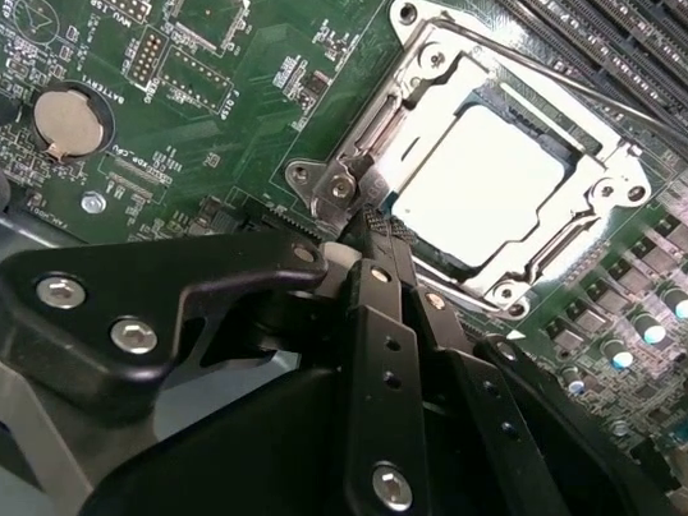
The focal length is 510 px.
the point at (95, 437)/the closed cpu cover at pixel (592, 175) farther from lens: The closed cpu cover at pixel (592, 175)
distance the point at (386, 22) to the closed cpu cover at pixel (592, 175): 77 mm
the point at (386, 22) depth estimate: 141 mm
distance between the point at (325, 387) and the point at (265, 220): 91 mm
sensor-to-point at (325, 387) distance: 83 mm
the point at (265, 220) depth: 165 mm
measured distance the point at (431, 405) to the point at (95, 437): 57 mm
